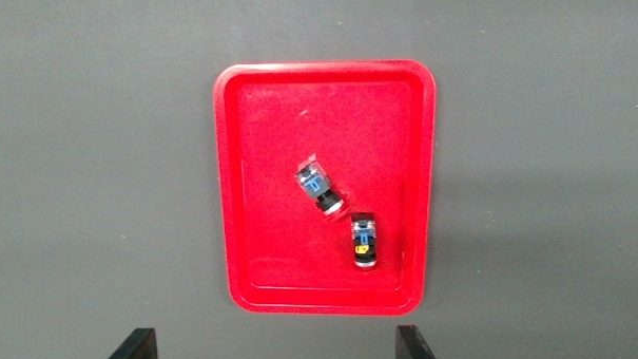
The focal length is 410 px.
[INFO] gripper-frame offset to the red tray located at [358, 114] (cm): right by 7.8 / up by 13.7 / forward by 36.5
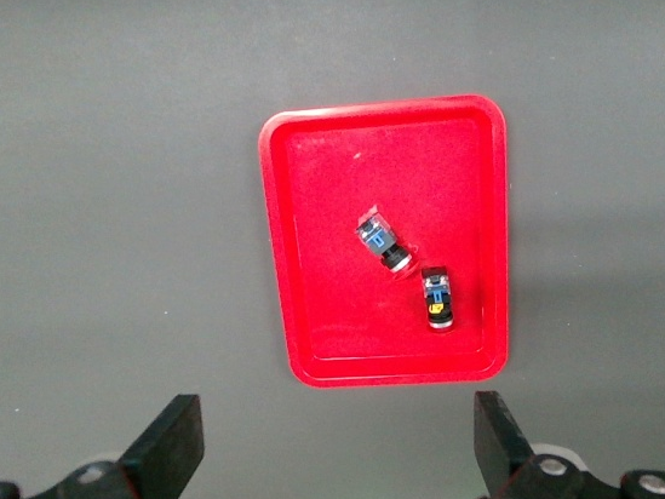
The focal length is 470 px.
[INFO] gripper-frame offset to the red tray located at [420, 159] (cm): right by 6.8 / up by 12.8 / forward by 38.0
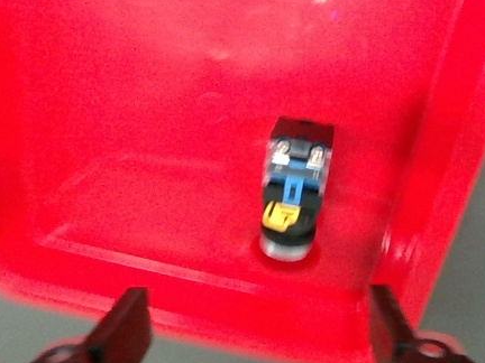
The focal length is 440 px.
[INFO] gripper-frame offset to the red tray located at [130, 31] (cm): left by 6.9 / up by 11.9 / forward by 6.5
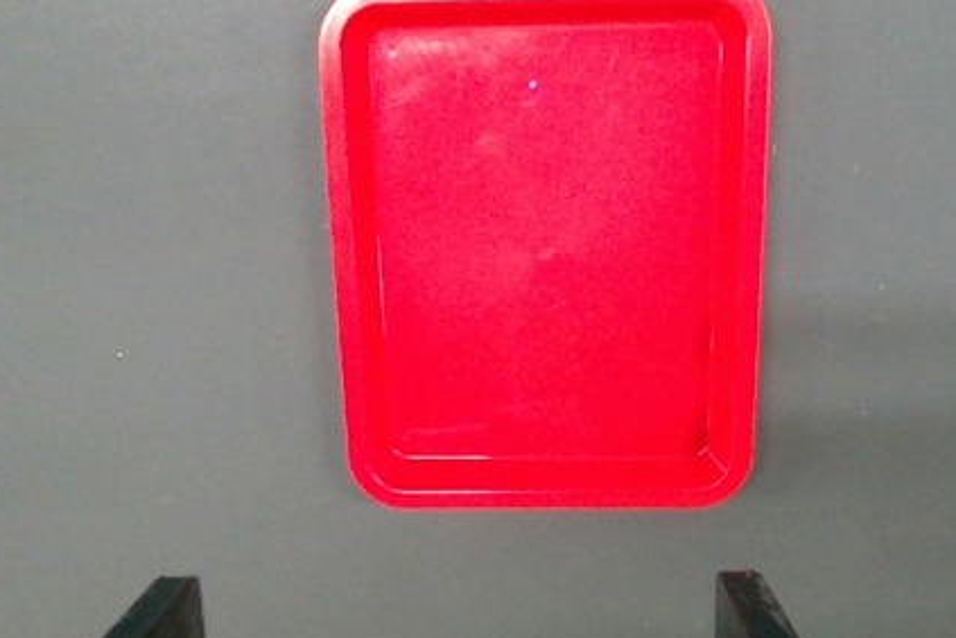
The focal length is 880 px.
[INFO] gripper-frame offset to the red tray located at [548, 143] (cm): right by 2.9 / up by 12.5 / forward by 39.9
